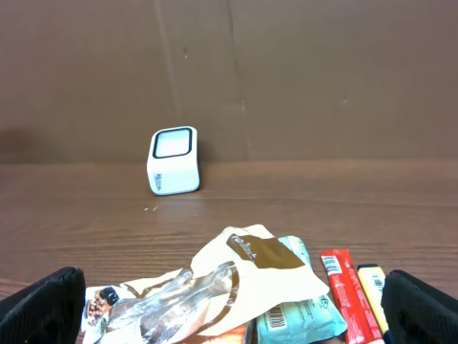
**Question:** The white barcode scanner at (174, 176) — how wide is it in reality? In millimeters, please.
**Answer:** 89 mm

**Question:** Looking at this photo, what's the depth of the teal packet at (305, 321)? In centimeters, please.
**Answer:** 26.6 cm

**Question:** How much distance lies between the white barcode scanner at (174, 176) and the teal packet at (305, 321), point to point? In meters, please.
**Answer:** 0.349 m

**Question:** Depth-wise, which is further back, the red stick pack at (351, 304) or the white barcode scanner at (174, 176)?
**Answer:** the white barcode scanner

